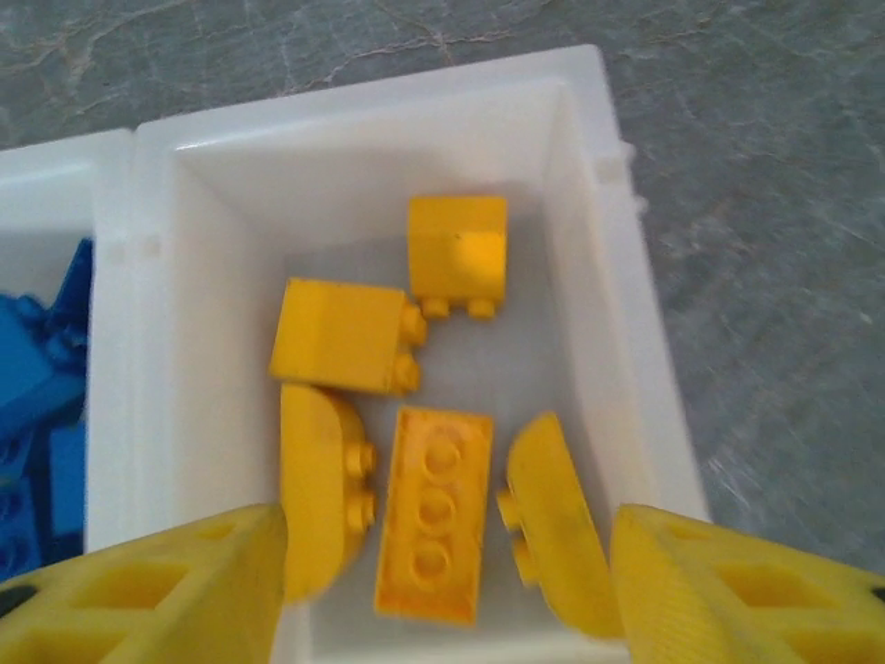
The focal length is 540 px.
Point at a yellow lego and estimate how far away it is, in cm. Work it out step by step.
Position in the image: (434, 522)
Endpoints: (424, 619), (447, 413)
Size in the image = sqrt((447 - 424)^2 + (619 - 413)^2) = 207 px
Real size ≈ 6.3 cm
Depth = focal length * real size / size in the image = 540 * 6.3 / 207 = 16.4 cm
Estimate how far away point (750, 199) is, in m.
0.201
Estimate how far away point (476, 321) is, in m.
0.197
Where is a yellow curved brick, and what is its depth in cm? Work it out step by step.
Position in the image: (560, 556)
Endpoints: (518, 434), (584, 633)
Size in the image = sqrt((584 - 518)^2 + (633 - 434)^2) = 210 px
Real size ≈ 5.5 cm
Depth = focal length * real size / size in the image = 540 * 5.5 / 210 = 14.1 cm
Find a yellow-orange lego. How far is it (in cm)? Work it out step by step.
Position in the image: (346, 335)
Endpoints: (278, 326), (415, 345)
Size in the image = sqrt((415 - 278)^2 + (345 - 326)^2) = 138 px
Real size ≈ 4.4 cm
Depth = focal length * real size / size in the image = 540 * 4.4 / 138 = 17.2 cm
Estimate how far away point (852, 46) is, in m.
0.211
